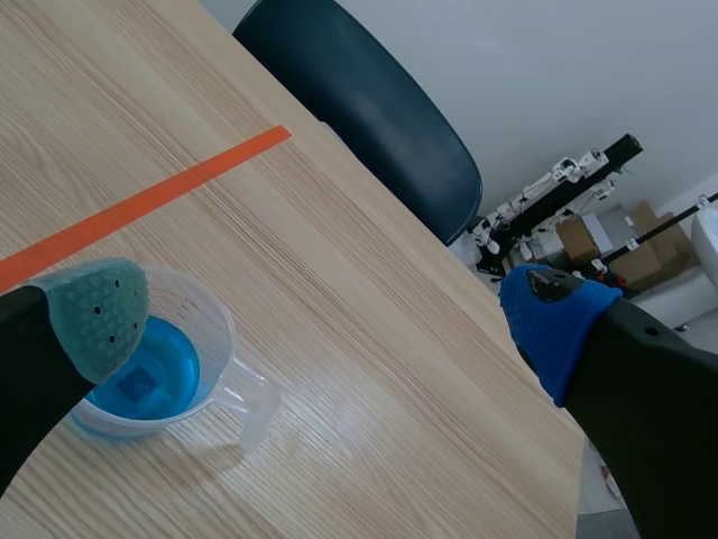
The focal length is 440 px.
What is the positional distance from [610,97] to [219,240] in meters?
1.502

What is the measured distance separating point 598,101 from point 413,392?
1.413 meters

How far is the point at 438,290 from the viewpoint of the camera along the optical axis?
0.529 metres

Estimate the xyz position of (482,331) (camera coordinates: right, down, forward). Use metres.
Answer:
(0.143, 0.079, 0.539)

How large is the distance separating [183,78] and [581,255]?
190.2 centimetres

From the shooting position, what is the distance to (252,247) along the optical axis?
1.344ft

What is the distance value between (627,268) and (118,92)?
218.5 cm

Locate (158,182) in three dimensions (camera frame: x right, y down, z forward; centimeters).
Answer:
(-18.4, -7.5, 38.8)

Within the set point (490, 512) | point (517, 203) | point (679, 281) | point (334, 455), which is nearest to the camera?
point (334, 455)

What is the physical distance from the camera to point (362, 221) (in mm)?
515

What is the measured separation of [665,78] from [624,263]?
3.002 ft

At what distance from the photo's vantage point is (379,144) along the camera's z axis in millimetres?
610

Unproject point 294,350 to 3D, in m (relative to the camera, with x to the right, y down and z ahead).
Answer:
(-0.062, 0.072, 0.380)

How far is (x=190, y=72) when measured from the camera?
18.79 inches

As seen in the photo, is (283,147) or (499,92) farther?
(499,92)

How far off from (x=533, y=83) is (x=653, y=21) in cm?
34.5

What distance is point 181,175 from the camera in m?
0.404

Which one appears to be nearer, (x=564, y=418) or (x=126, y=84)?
(x=126, y=84)

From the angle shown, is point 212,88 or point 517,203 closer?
point 212,88

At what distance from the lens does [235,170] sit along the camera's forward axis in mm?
444

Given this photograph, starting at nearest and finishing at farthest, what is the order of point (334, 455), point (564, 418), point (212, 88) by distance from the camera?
point (334, 455)
point (212, 88)
point (564, 418)

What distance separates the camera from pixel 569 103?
143.3 centimetres

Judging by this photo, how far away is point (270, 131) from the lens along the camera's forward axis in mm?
503
